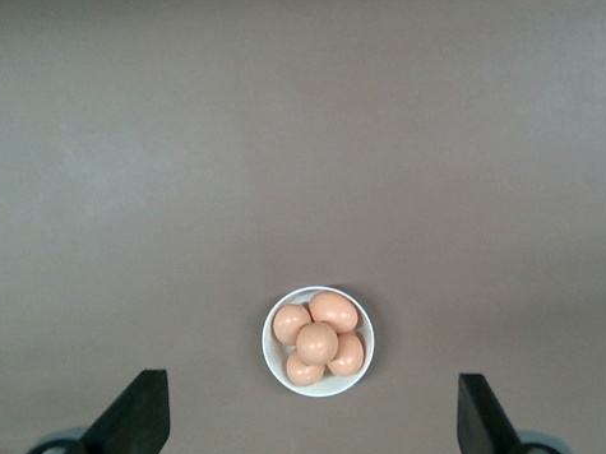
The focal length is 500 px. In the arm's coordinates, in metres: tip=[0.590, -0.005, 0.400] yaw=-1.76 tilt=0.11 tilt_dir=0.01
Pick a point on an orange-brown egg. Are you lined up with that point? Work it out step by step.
Orange-brown egg: at (348, 358)
Where the gripper would land: (345, 253)
Error right in the image ~ 0.004 m
Error up in the image ~ -0.105 m
Image right, in the arm's axes = (cos(yaw), sin(yaw)) = (cos(-1.76), sin(-1.76)) = (-0.188, -0.982)
Image up, in the arm's axes = (-sin(yaw), cos(yaw)) = (0.982, -0.188)
Move = error right * image right + error up * image up = 0.004 * (-0.188, -0.982) + (-0.105) * (0.982, -0.188) = (-0.104, 0.016) m
Goal = tip + move = (0.590, -0.005) + (-0.104, 0.016) = (0.486, 0.011) m
Distance to move = sqrt((-0.104)**2 + 0.016**2) = 0.105 m
Lined up (within 0.02 m)? 0.105 >= 0.02, so no
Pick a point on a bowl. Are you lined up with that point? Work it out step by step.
Bowl: at (277, 352)
Where the gripper would land: (345, 253)
Error right in the image ~ -0.074 m
Error up in the image ~ -0.104 m
Image right, in the arm's axes = (cos(yaw), sin(yaw)) = (cos(-1.76), sin(-1.76)) = (-0.188, -0.982)
Image up, in the arm's axes = (-sin(yaw), cos(yaw)) = (0.982, -0.188)
Move = error right * image right + error up * image up = -0.074 * (-0.188, -0.982) + (-0.104) * (0.982, -0.188) = (-0.088, 0.092) m
Goal = tip + move = (0.590, -0.005) + (-0.088, 0.092) = (0.502, 0.087) m
Distance to move = sqrt((-0.088)**2 + 0.092**2) = 0.127 m
Lined up (within 0.02 m)? 0.127 >= 0.02, so no
